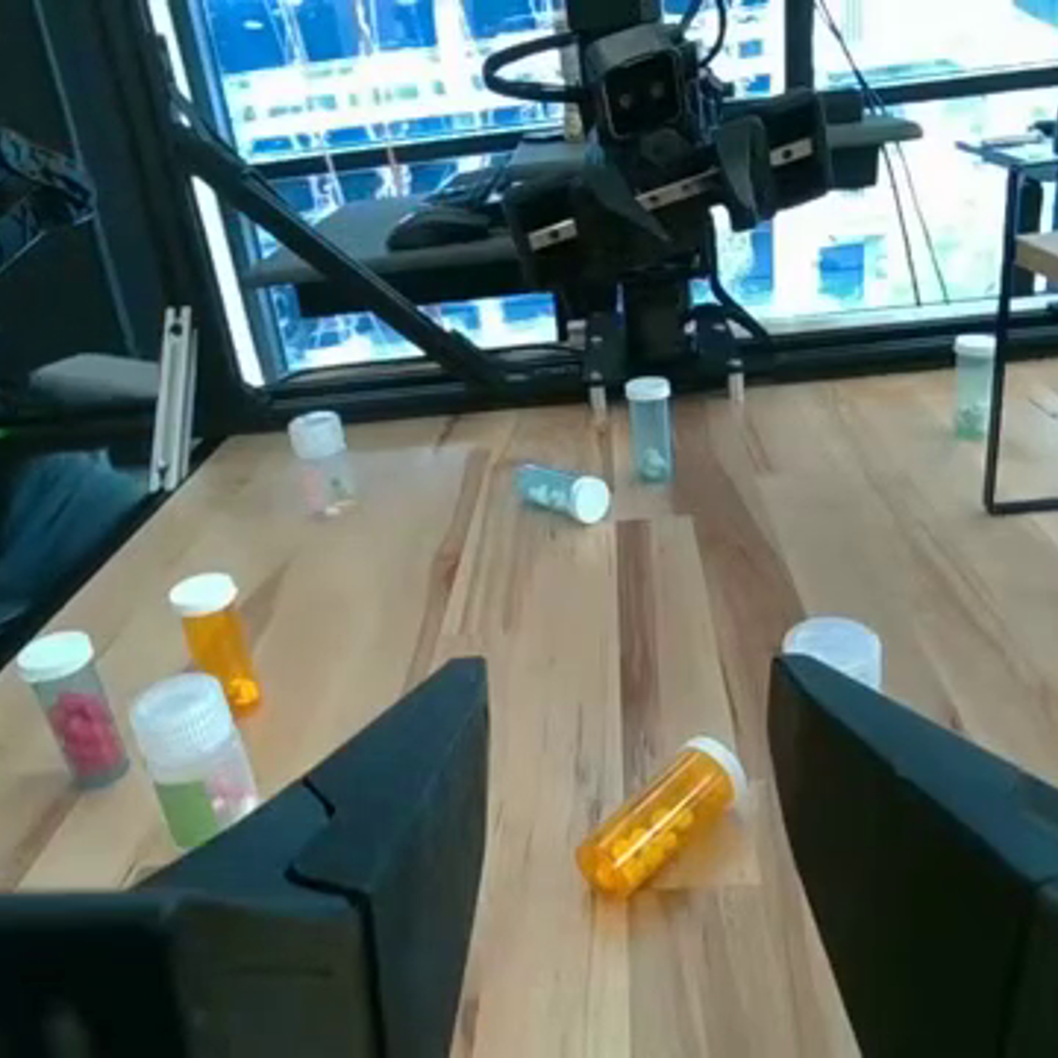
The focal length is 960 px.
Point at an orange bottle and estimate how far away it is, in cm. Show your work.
Position in the image: (662, 821)
Edge pixels: (593, 887), (732, 752)
Span in pixels = √((732 − 593)² + (887 − 752)²) = 194 px
Physical span ≈ 6.7 cm
Depth = focal length × physical span ÷ span in pixels = 960 × 6.7 ÷ 194 = 33.2 cm
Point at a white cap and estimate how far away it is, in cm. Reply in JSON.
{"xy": [60, 650], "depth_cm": 36.9}
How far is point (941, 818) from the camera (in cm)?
6.9
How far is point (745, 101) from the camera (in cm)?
56.5
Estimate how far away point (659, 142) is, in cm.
54.3
